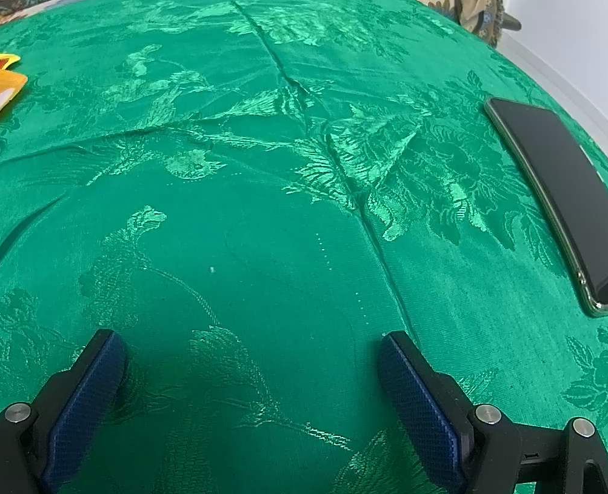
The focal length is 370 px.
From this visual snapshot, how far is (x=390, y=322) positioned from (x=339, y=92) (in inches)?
5.93

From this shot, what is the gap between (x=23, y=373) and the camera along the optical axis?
9.9 centimetres

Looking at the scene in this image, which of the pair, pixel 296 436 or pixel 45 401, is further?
pixel 296 436

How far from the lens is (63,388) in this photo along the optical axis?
72mm

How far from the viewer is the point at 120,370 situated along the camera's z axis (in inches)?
4.01

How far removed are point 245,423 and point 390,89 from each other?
0.214 meters

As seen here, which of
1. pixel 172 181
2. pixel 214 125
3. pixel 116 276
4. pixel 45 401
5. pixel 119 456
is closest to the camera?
pixel 45 401

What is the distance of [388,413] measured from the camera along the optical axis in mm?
110

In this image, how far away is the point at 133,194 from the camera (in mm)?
153

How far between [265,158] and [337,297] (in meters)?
0.078

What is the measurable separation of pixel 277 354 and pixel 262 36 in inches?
9.99

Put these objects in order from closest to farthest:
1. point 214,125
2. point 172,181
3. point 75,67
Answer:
1. point 172,181
2. point 214,125
3. point 75,67

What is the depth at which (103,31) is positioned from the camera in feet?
0.892

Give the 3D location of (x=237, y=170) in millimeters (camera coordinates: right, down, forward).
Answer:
(-30, -35, 167)

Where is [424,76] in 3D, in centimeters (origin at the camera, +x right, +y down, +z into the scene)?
(9.3, -12.5, 24.9)

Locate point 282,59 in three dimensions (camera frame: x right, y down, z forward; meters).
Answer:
(-0.012, -0.133, 0.241)

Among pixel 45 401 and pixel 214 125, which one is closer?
pixel 45 401

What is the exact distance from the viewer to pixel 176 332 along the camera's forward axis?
119mm

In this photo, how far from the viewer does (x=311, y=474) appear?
0.318 feet

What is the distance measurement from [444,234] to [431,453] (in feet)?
0.334

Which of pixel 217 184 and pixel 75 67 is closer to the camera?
pixel 217 184

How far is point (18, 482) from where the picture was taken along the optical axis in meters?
0.041

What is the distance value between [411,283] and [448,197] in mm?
57
